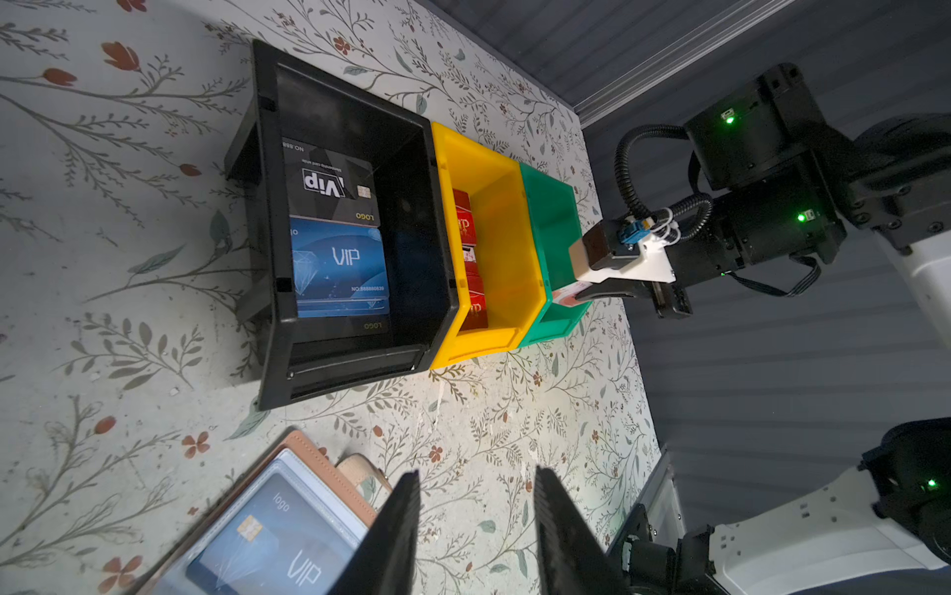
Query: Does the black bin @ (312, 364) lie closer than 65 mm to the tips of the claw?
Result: no
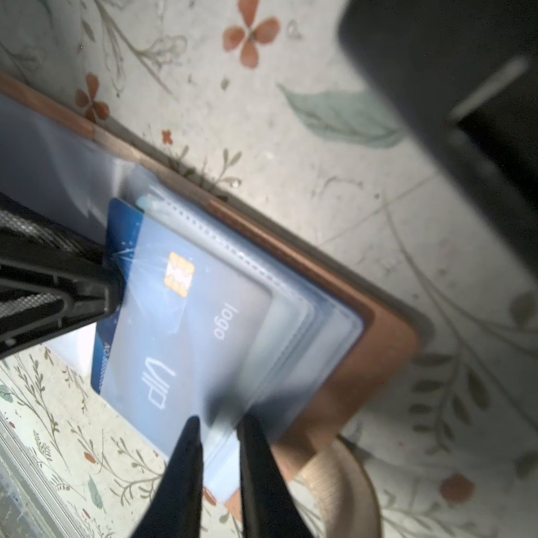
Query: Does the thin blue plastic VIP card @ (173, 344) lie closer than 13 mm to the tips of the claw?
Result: no
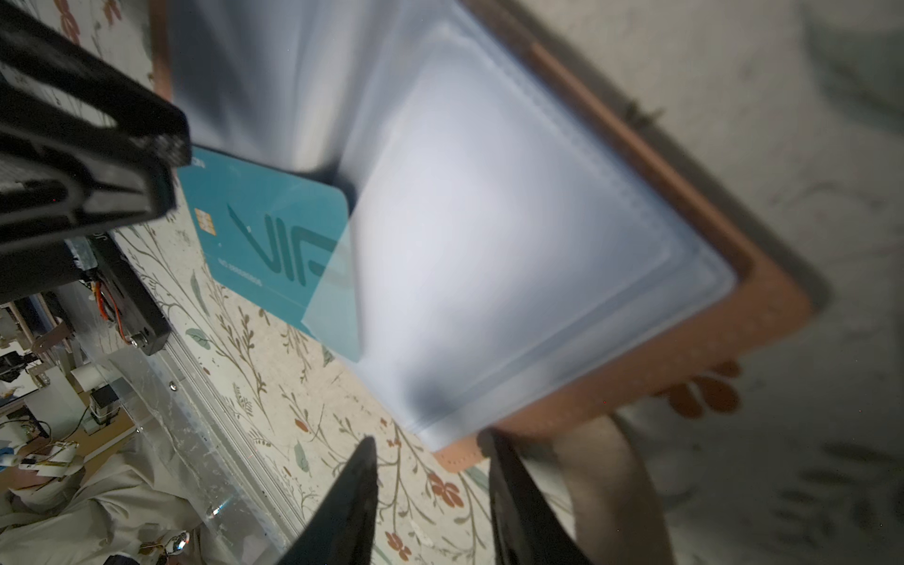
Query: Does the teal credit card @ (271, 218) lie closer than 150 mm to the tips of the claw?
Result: yes
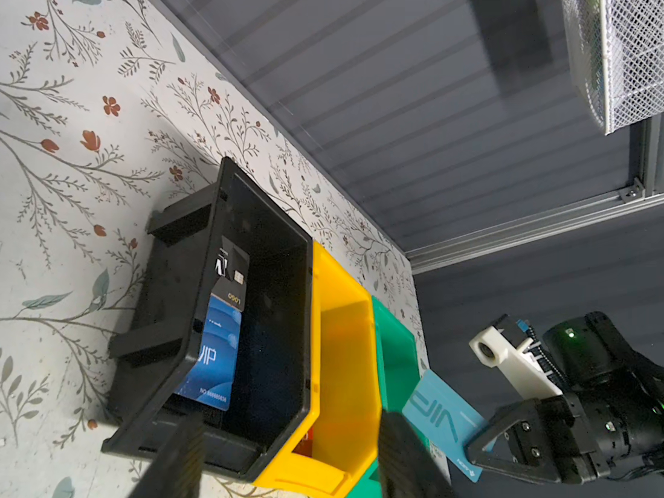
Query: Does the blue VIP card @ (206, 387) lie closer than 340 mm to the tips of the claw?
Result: yes
